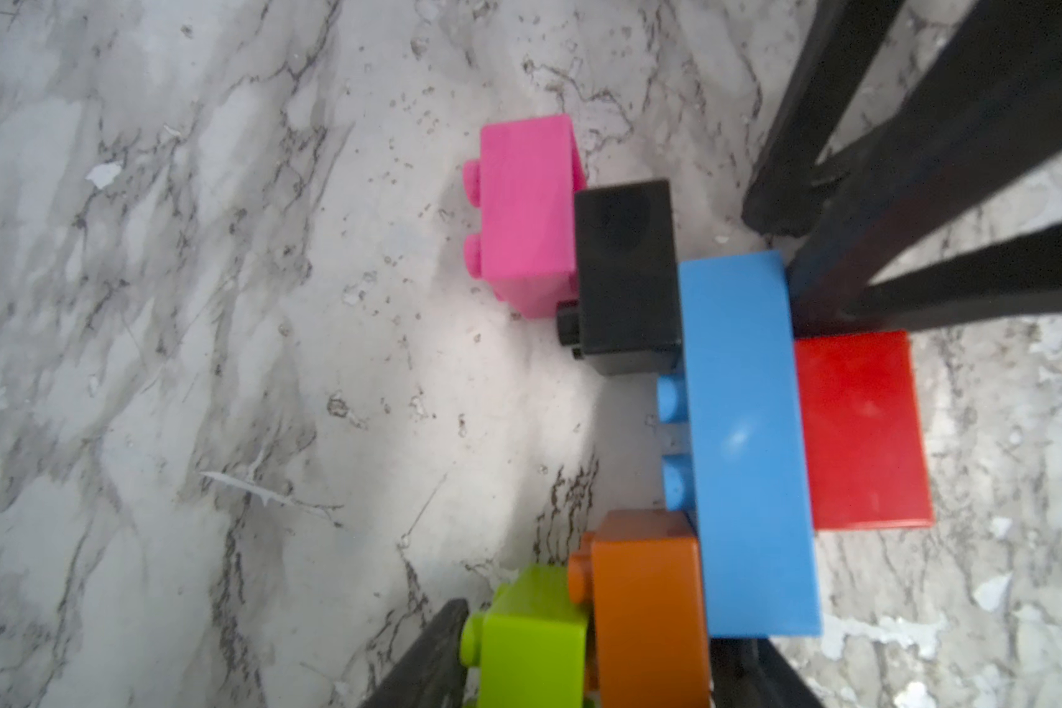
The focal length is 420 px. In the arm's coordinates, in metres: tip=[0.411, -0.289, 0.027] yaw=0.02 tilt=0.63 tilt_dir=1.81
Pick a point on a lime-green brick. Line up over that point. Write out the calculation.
Lime-green brick: pixel (525, 641)
Spot straight below the gripper: (587, 617)
Offset right in the image ~ -0.008 m
Offset up in the image ~ 0.003 m
Image right, in the arm's axes = (cos(yaw), sin(yaw)) = (cos(0.02), sin(0.02)) = (1.000, 0.020)
Image up, in the arm's axes = (-sin(yaw), cos(yaw)) = (-0.020, 1.000)
Move = offset right * image right + offset up * image up = -0.008 * (1.000, 0.020) + 0.003 * (-0.020, 1.000) = (-0.008, 0.003) m
Target = tip + move = (0.411, -0.289) + (-0.008, 0.003) = (0.403, -0.286) m
Length of the move = sqrt((-0.008)**2 + 0.003**2) = 0.009 m
Lined up before moving (within 0.02 m)? 0.009 < 0.02, so yes
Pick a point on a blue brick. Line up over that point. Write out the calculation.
Blue brick: pixel (737, 386)
Spot straight below the gripper: (587, 617)
Offset right in the image ~ 0.031 m
Offset up in the image ~ 0.046 m
Image right, in the arm's axes = (cos(yaw), sin(yaw)) = (cos(0.02), sin(0.02)) = (1.000, 0.020)
Image up, in the arm's axes = (-sin(yaw), cos(yaw)) = (-0.020, 1.000)
Move = offset right * image right + offset up * image up = 0.031 * (1.000, 0.020) + 0.046 * (-0.020, 1.000) = (0.030, 0.047) m
Target = tip + move = (0.411, -0.289) + (0.030, 0.047) = (0.441, -0.242) m
Length of the move = sqrt(0.030**2 + 0.047**2) = 0.056 m
Lined up before moving (within 0.02 m)? 0.056 >= 0.02, so no
